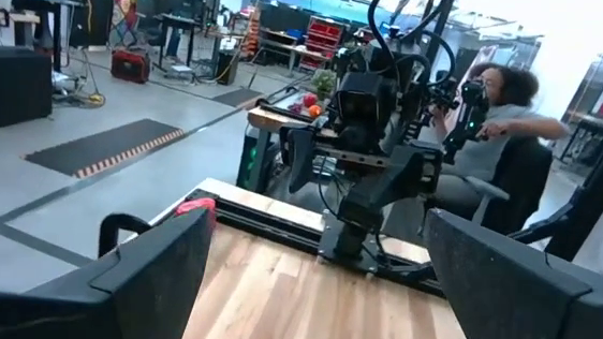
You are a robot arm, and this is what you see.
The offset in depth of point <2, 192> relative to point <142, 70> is -2.68 m.
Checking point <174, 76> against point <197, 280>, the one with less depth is point <197, 280>.
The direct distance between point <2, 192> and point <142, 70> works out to 3.10 m.
